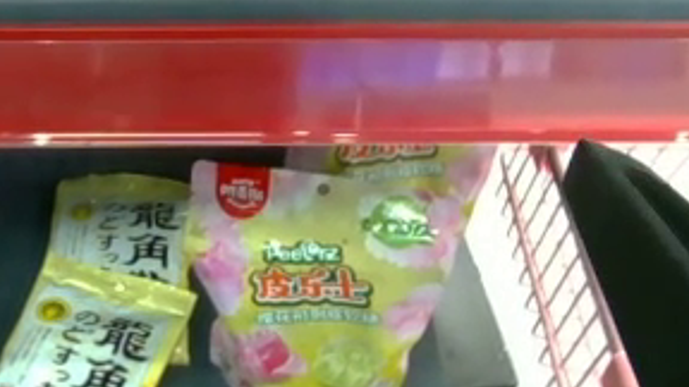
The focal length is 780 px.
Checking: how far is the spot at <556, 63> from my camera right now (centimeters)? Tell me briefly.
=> Depth: 26.5 centimetres.
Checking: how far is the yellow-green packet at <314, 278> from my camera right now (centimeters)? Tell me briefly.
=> Depth: 52.2 centimetres.
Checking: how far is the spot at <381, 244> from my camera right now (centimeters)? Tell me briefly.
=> Depth: 51.6 centimetres.
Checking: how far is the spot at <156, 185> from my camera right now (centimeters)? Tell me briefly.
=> Depth: 70.5 centimetres.
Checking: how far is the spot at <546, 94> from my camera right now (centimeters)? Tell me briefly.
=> Depth: 26.9 centimetres.
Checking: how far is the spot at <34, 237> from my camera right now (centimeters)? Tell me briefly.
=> Depth: 68.2 centimetres.
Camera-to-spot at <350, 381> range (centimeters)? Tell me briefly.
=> The camera is 58.2 centimetres from the spot at <350, 381>.
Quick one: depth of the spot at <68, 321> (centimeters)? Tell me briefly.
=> That's 60.9 centimetres.
